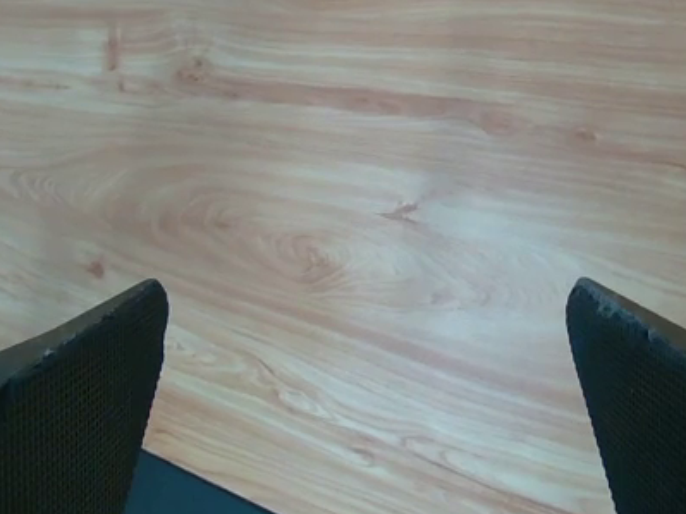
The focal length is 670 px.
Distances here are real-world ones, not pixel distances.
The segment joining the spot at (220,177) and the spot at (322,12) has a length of 0.130 m.
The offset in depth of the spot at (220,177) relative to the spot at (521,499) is 0.104 m.
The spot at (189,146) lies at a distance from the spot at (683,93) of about 0.319 m.
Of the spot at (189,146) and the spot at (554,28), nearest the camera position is the spot at (554,28).
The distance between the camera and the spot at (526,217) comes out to 0.351 m.
